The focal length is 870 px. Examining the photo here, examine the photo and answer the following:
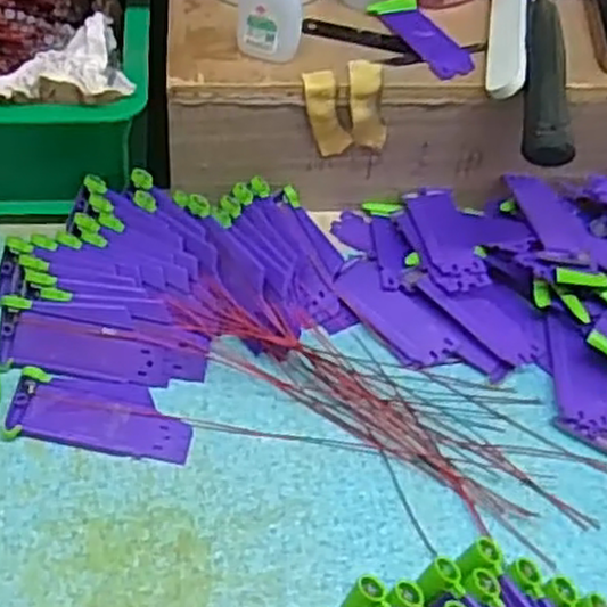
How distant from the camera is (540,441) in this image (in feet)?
1.429

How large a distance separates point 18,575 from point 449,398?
8.74 inches

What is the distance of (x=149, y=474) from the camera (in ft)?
1.314

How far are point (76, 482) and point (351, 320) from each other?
0.167m

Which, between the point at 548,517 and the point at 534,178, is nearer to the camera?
the point at 548,517

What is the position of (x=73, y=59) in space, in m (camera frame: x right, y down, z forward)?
(-0.123, -0.131, 0.455)

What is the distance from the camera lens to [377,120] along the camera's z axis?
1.601 ft

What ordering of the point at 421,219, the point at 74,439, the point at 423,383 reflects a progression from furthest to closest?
the point at 421,219, the point at 423,383, the point at 74,439

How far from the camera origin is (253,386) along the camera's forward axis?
44.0 cm

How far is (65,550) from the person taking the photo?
373 millimetres

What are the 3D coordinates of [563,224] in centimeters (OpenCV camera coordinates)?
(14.3, -4.4, 49.6)

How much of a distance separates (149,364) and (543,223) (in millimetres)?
229

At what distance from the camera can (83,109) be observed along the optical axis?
0.464 metres

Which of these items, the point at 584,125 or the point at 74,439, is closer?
the point at 74,439

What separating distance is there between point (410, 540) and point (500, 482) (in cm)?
5.5

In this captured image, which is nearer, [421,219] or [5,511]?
[5,511]

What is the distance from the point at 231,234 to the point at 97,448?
136 mm

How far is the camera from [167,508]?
0.390 metres

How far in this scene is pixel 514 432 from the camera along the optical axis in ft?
1.436

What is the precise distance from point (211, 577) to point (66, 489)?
79 mm

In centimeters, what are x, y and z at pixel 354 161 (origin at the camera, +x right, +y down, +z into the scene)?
(2.9, -8.3, 50.9)

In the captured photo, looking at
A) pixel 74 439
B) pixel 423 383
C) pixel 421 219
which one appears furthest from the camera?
pixel 421 219

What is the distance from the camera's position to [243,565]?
1.237 feet
